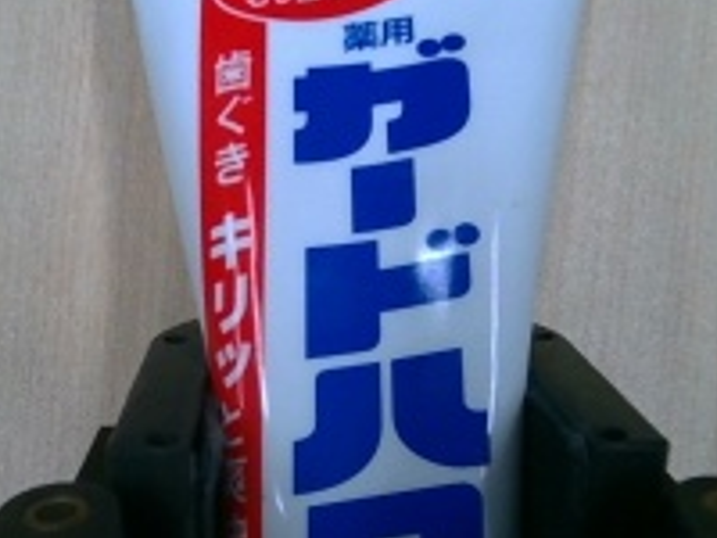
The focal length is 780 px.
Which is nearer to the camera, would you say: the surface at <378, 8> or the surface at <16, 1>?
surface at <378, 8>

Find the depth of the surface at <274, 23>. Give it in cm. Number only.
7.9

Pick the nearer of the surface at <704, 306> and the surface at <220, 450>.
surface at <220, 450>

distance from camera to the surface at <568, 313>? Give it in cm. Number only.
11.9

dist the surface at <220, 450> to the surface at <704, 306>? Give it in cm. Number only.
8.1

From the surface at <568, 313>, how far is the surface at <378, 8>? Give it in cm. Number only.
5.9

